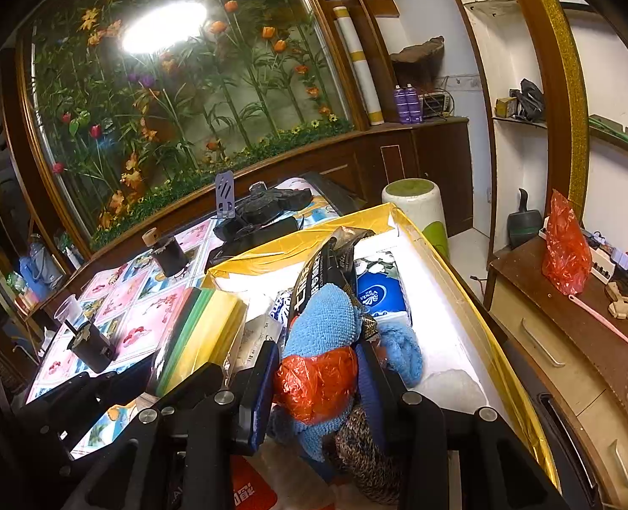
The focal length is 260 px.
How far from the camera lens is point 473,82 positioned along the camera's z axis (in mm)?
976

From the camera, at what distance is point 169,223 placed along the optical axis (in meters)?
1.263

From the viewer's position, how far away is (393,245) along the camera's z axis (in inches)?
10.84

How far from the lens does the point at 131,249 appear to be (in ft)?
4.124

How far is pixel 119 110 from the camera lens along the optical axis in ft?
3.148

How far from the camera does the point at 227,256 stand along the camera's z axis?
35.1cm

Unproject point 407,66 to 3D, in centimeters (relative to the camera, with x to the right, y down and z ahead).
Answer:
(52.7, -109.5, 113.6)

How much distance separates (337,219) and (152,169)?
1361 mm

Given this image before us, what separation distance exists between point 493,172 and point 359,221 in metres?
1.027

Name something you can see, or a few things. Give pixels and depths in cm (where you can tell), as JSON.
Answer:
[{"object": "blue-and-white tissue pack", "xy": [379, 291], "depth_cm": 19.4}, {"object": "pink fly swatter", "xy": [615, 331]}, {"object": "red plastic bag", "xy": [566, 250]}, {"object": "wooden cabinet", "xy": [572, 327]}, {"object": "blue plush toy", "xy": [322, 318], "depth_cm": 11.6}]

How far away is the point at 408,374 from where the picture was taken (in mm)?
131

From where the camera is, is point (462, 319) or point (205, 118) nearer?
point (462, 319)

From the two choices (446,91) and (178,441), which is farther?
(446,91)

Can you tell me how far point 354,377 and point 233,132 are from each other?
4.664 feet

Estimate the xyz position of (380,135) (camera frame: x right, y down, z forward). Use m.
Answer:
(0.351, -0.642, 1.260)

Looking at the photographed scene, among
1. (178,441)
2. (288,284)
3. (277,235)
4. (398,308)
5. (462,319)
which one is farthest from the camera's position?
(277,235)

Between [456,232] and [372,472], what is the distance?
174.4 cm

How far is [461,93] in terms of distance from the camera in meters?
1.102
